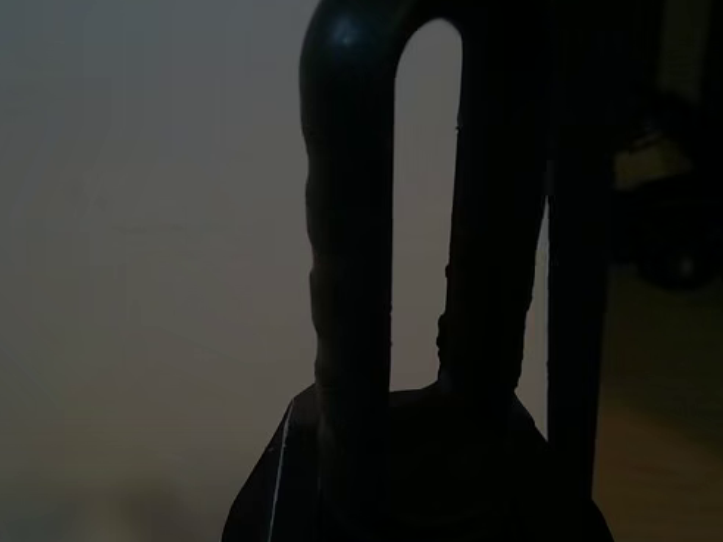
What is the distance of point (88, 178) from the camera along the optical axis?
35.5 centimetres

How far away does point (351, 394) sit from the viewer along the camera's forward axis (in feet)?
0.21

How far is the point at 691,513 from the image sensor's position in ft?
2.91

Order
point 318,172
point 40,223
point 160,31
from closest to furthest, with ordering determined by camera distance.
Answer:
1. point 318,172
2. point 160,31
3. point 40,223

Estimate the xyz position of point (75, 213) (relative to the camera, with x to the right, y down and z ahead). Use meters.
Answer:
(-0.183, -0.037, 0.372)

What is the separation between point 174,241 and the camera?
36.6 centimetres

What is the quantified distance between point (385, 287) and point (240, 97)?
0.27 metres

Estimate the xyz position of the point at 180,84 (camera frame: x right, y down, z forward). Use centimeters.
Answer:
(-9.5, -9.7, 30.7)

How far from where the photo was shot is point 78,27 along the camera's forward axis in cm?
30.2

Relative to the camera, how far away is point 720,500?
34.54 inches

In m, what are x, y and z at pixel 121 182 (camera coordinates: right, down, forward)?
(-0.145, -0.053, 0.351)

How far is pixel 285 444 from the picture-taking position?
7.3 centimetres

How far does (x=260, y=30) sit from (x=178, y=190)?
11.0cm

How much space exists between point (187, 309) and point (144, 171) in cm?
9.8

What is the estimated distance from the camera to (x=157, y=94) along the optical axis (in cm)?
31.3

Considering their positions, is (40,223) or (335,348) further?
(40,223)

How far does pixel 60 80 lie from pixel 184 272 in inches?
5.11

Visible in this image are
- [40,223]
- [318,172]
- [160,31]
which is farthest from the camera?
[40,223]

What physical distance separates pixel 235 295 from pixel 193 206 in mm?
64

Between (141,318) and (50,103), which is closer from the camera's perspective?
(50,103)

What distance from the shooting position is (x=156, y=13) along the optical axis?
28.8 centimetres

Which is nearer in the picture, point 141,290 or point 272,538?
point 272,538

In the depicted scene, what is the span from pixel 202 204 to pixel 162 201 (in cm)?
2.6
